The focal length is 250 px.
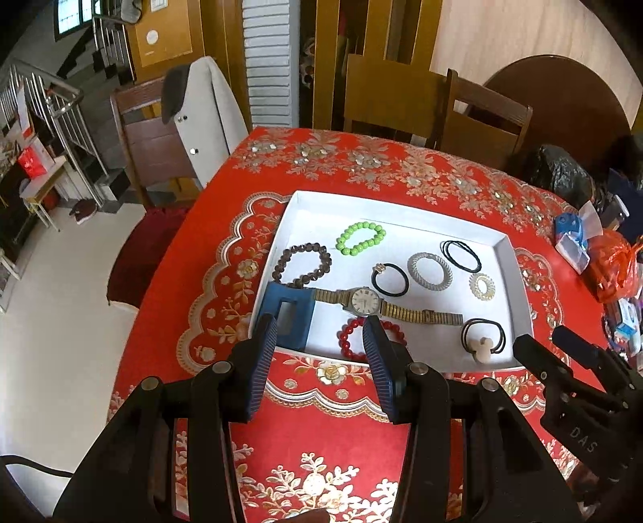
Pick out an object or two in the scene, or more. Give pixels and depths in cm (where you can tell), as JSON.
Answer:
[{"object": "blue box", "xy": [283, 318], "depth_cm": 24.4}, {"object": "gold watch", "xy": [364, 300], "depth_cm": 26.6}, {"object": "white tray", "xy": [519, 298], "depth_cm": 26.1}, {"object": "brown bead bracelet", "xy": [302, 264]}, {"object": "green bead bracelet", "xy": [360, 238]}, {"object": "red bead bracelet", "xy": [346, 332]}]

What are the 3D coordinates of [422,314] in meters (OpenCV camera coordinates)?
(0.121, 0.058, 0.265)

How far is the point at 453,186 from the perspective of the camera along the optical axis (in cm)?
41.4

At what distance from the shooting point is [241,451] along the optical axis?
180 mm

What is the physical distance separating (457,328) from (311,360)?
0.175 metres

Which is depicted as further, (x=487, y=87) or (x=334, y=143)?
(x=487, y=87)

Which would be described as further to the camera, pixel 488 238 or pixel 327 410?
pixel 488 238

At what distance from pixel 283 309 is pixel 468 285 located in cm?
24.2

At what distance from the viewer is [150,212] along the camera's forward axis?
789mm

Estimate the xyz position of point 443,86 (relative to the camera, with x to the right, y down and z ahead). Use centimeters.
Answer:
(43.3, -61.0, 61.3)

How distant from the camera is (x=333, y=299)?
0.272 m

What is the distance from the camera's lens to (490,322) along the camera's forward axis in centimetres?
25.9

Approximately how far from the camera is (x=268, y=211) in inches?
13.74

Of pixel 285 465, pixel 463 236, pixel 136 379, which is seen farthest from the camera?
pixel 463 236

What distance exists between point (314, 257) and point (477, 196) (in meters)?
0.361

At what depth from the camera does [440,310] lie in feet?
0.881

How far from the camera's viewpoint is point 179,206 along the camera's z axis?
808mm

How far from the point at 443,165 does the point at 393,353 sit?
501 mm
